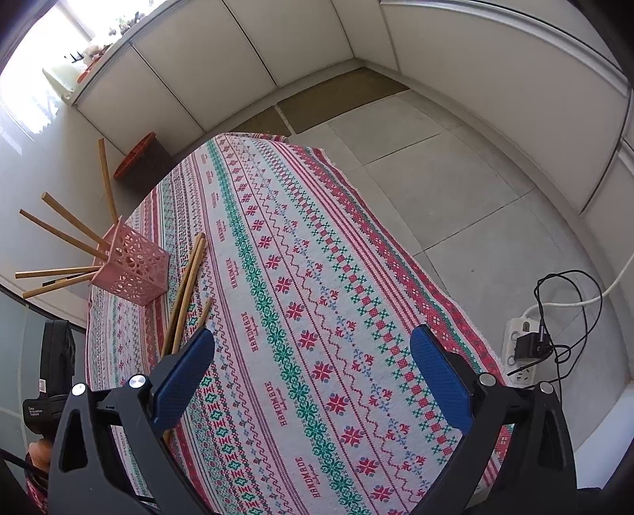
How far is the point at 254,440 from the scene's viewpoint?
0.165 m

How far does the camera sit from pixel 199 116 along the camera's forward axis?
901mm

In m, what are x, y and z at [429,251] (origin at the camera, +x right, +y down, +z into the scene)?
(0.232, -0.021, 0.448)

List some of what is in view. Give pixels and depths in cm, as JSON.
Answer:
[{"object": "holder", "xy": [132, 269], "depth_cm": 24.1}, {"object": "loose chopsticks", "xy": [186, 292], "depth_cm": 26.5}]

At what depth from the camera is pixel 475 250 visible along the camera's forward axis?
1.331 feet

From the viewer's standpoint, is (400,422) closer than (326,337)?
Yes

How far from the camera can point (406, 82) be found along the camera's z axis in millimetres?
688

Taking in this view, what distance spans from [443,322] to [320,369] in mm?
102

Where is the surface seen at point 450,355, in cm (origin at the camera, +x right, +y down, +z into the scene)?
(5.4, 3.7, 7.9)

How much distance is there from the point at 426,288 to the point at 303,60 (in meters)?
1.138

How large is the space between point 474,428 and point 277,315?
0.185 meters

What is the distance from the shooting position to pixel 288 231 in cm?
25.0

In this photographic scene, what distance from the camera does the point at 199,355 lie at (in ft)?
0.293

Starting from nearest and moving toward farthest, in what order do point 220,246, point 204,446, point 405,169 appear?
point 204,446, point 220,246, point 405,169

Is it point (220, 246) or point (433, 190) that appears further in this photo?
point (433, 190)

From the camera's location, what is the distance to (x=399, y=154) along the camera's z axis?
1.912 feet

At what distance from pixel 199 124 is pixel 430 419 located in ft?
4.166

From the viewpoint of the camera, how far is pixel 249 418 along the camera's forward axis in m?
0.177
